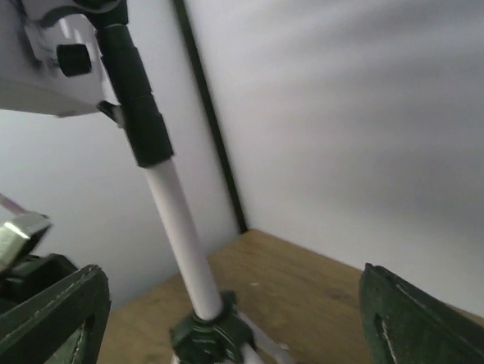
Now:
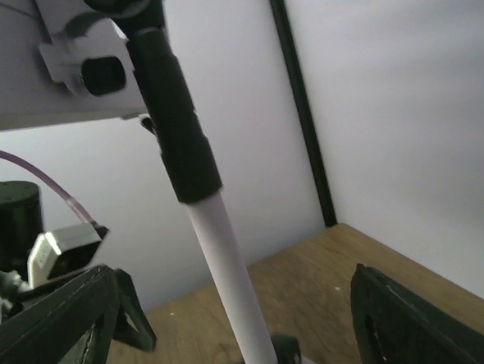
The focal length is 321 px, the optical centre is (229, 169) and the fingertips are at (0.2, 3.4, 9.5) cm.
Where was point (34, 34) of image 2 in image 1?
[17, 18]
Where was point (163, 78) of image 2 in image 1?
[127, 62]
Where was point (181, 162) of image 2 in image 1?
[143, 130]
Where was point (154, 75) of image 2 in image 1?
[120, 59]
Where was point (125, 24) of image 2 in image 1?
[96, 18]
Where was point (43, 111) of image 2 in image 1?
[25, 83]
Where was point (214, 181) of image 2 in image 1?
[168, 149]
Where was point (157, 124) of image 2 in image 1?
[121, 100]
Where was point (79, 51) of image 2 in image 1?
[49, 38]
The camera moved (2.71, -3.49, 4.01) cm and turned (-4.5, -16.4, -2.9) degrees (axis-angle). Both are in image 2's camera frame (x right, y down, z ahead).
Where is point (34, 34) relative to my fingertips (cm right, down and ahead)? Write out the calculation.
Match in image 1: (17, 18)
Lens distortion: small
With the camera's turn undone = (17, 18) rotated by (4.5, 16.4, 2.9) degrees = (133, 0)
Disparity in x = 133 - 34 = 99 px
Pixels from centre = 133 - 229 = -96 px
Depth = (focal length * move right - pixels from centre * move ahead) / disparity = (321 * 2.71 - (-96) * 4.01) / 99 = (869.91 - (-384.96)) / 99 = 1254.87 / 99 = 12.7 cm
Right of the camera: about -7.9 cm
Down from the camera: about -5.4 cm
Offset = (right, down, depth) - fingertips = (-7.9, -5.4, 12.7) - (0.2, 3.4, 9.5) = (-8.1, -8.8, 3.2) cm
Is that point where the fingertips would close? no
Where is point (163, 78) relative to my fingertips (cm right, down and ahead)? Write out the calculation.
Match in image 1: (127, 62)
Lens distortion: small
With the camera's turn undone = (127, 62) rotated by (4.5, 16.4, 2.9) degrees = (227, 36)
Disparity in x = 227 - 163 = 64 px
Pixels from centre = 227 - 229 = -2 px
Depth = (focal length * move right - pixels from centre * move ahead) / disparity = (321 * 2.71 - (-2) * 4.01) / 64 = (869.91 - (-8.02)) / 64 = 877.93 / 64 = 13.7 cm
Right of the camera = (x - centre x) * depth / focal length = (163 - 229) * 13.7 / 321 = -2.8 cm
Down from the camera = (y - centre y) * depth / focal length = (78 - 169) * 13.7 / 321 = -3.9 cm
Offset = (right, down, depth) - fingertips = (-2.8, -3.9, 13.7) - (0.2, 3.4, 9.5) = (-3.0, -7.3, 4.2) cm
Is that point where the fingertips would close? no
